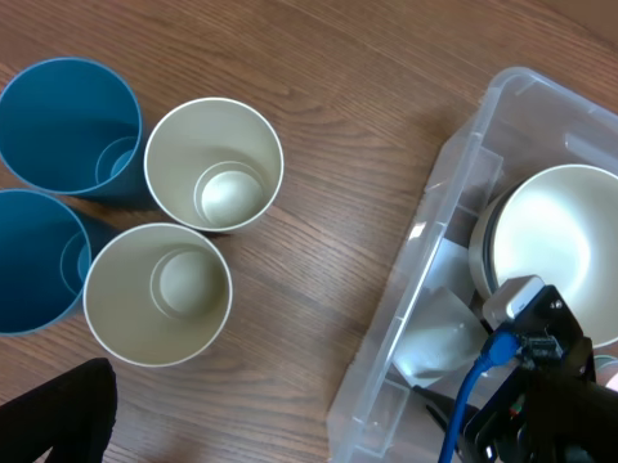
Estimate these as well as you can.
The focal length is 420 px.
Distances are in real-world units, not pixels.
Between the point at (417, 23) and the point at (446, 414), the distance is 42.1 centimeters.
The direct distance between the point at (258, 70) and the point at (507, 323) works out to 35.9 centimeters.
The nearer to the camera, of the point at (478, 246) and the point at (417, 23), is the point at (478, 246).
The distance between the lens and the point at (280, 295) is 44.0 centimeters.
